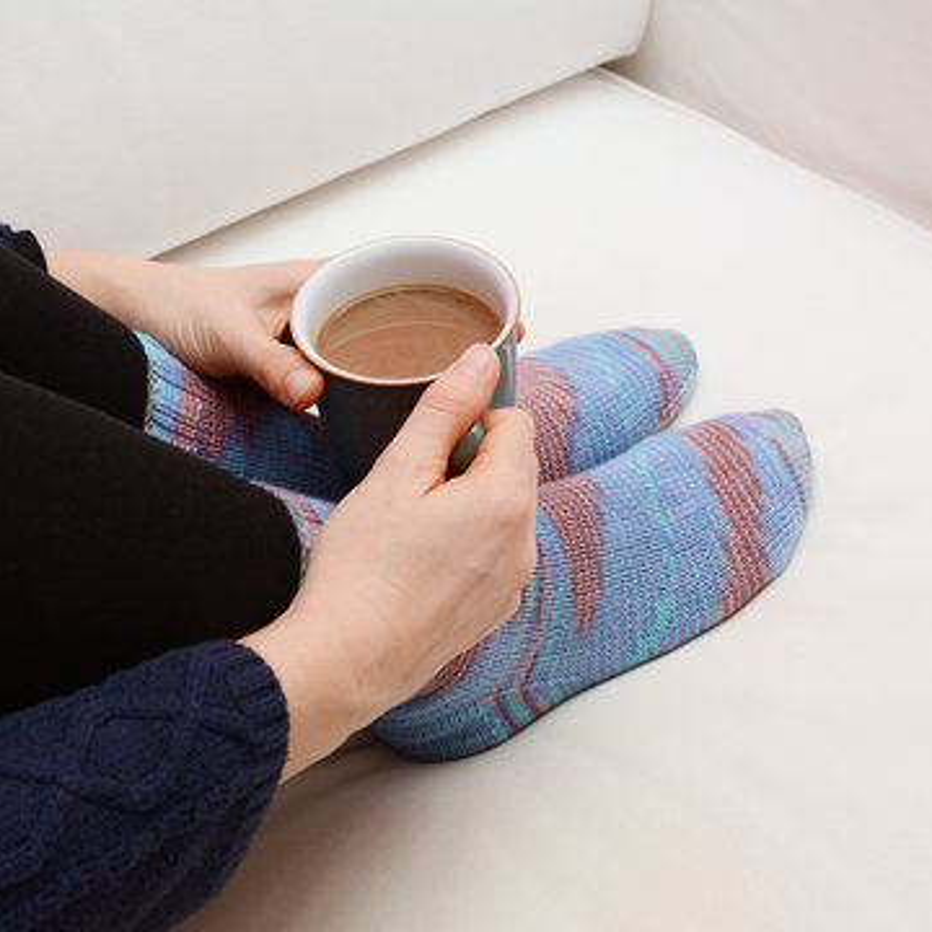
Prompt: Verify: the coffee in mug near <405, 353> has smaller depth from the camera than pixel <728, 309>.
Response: yes

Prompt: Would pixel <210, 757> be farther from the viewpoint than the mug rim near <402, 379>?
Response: no

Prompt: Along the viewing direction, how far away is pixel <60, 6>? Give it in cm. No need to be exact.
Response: The camera is 72 centimetres from pixel <60, 6>.

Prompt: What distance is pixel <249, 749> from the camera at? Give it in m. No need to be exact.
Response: The camera is 0.45 metres from pixel <249, 749>.

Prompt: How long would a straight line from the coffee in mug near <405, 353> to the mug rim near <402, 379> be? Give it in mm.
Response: Close to 18 millimetres.

